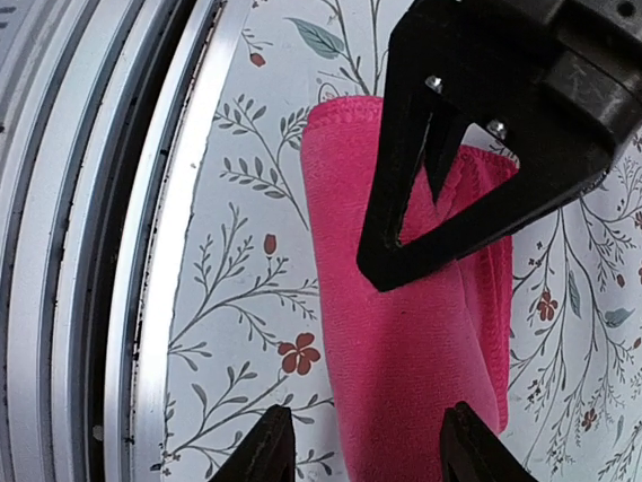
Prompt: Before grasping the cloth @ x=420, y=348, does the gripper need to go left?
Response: No.

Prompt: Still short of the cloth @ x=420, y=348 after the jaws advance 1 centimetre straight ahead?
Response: Yes.

